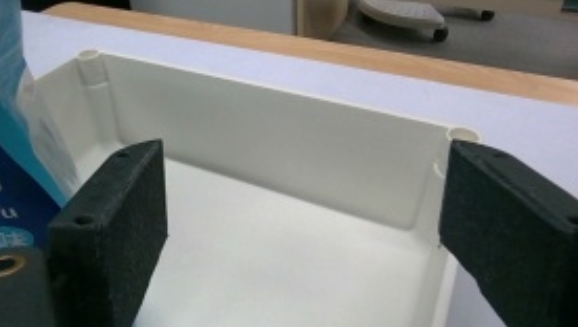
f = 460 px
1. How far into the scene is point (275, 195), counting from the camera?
0.334 meters
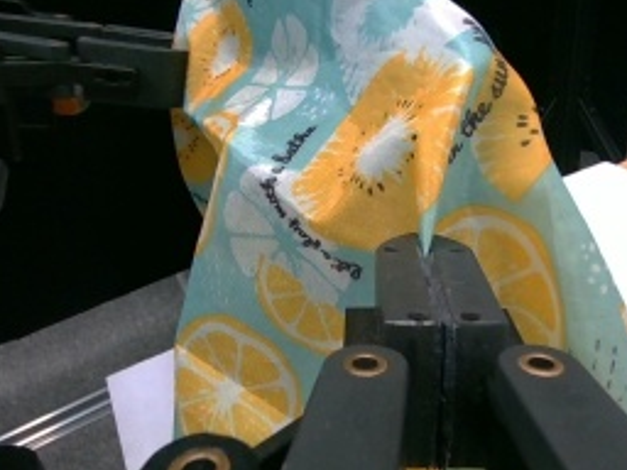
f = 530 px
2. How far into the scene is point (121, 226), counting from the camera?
1.290 meters
